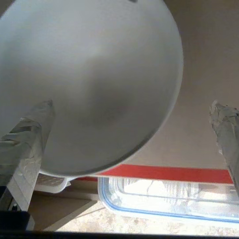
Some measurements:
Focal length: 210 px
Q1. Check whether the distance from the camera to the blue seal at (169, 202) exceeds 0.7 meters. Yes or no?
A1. No.

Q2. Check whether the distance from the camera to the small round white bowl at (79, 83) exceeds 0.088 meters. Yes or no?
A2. Yes.

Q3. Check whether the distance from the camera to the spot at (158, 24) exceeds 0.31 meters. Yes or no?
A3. No.

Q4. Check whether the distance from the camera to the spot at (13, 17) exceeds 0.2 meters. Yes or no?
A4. No.

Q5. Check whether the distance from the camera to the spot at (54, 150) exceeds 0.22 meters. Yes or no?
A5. No.

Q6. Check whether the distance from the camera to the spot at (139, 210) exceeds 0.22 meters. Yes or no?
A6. Yes.

